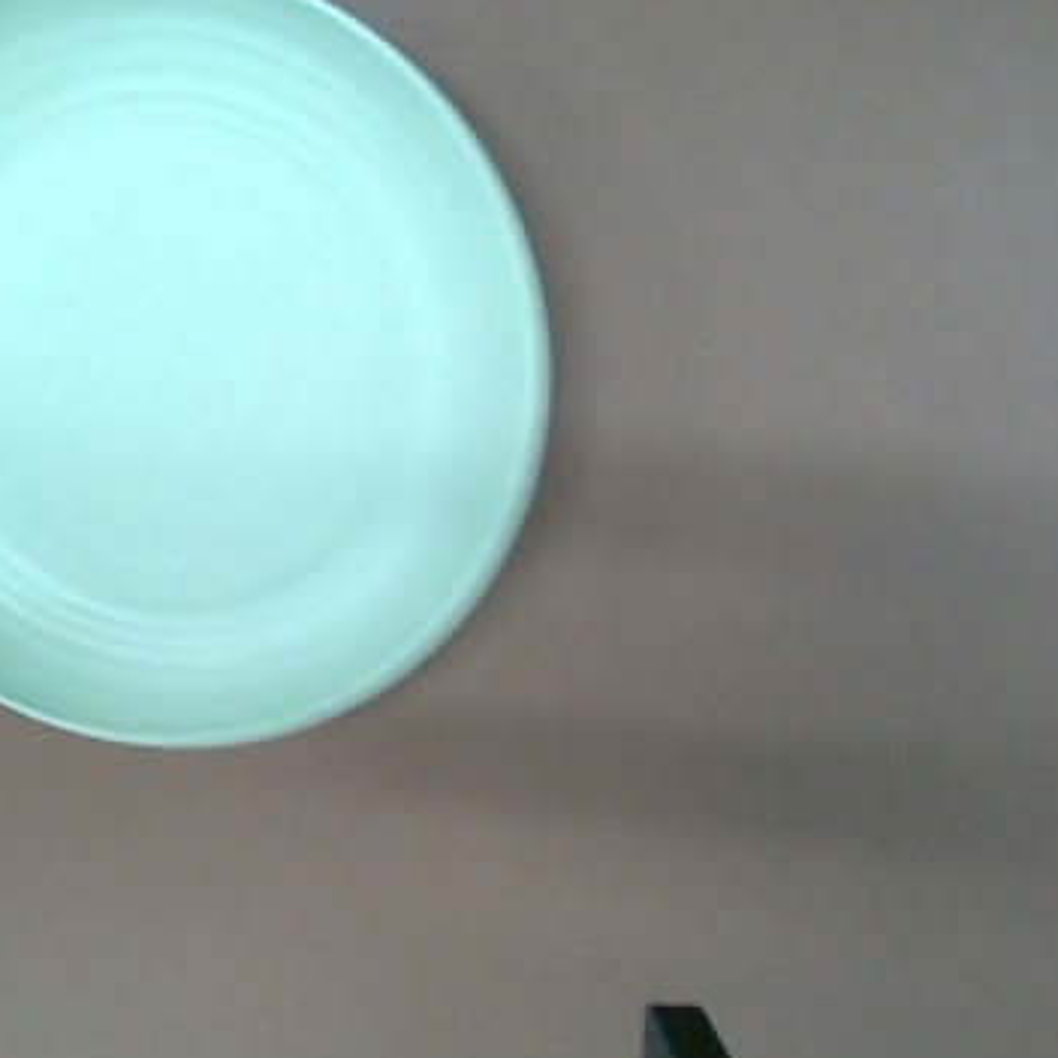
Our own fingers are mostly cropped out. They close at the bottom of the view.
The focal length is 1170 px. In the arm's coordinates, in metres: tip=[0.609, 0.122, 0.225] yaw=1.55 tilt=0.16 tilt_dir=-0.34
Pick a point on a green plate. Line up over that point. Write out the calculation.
Green plate: pixel (155, 324)
Spot straight below the gripper: (378, 614)
Error right in the image: about -0.067 m
Error up in the image: about 0.090 m
Image right, in the arm's axes = (cos(yaw), sin(yaw)) = (cos(1.55), sin(1.55)) = (0.021, 1.000)
Image up, in the arm's axes = (-sin(yaw), cos(yaw)) = (-1.000, 0.021)
Move = error right * image right + error up * image up = -0.067 * (0.021, 1.000) + 0.090 * (-1.000, 0.021) = (-0.091, -0.065) m
Target = tip + move = (0.609, 0.122) + (-0.091, -0.065) = (0.518, 0.057) m
Length of the move = sqrt((-0.091)^2 + (-0.065)^2) = 0.112 m
Lined up before moving (within 0.02 m)? 0.112 >= 0.02, so no
